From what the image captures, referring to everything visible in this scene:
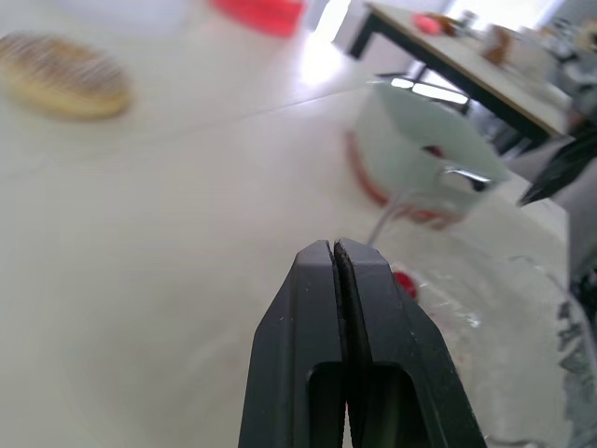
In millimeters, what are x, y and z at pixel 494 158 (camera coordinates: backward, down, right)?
(-387, -70, 205)

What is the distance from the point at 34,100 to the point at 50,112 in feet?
0.040

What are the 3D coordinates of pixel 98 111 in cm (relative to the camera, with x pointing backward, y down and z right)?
(-29.2, -9.1, -16.3)

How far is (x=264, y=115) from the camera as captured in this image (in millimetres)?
424

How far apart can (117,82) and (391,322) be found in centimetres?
33.5

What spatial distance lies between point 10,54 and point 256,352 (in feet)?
1.071

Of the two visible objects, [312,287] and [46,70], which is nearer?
[312,287]

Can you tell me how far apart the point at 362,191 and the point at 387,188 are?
0.035 metres

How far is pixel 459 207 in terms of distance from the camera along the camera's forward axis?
1.264 feet

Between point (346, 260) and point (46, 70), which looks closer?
point (346, 260)

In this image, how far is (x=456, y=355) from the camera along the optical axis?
0.276 m

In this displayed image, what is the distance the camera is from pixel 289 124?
0.432m

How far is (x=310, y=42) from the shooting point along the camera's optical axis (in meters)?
0.704

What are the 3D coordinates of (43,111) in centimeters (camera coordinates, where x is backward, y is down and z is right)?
(-27.4, -8.6, -19.5)

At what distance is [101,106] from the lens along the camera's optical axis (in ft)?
0.964

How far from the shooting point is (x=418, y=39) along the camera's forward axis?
1.201 metres

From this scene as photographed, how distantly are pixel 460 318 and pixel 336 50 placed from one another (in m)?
0.604

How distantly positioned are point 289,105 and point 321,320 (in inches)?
17.27

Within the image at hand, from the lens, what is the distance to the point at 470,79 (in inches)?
46.66

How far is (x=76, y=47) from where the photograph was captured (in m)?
0.299
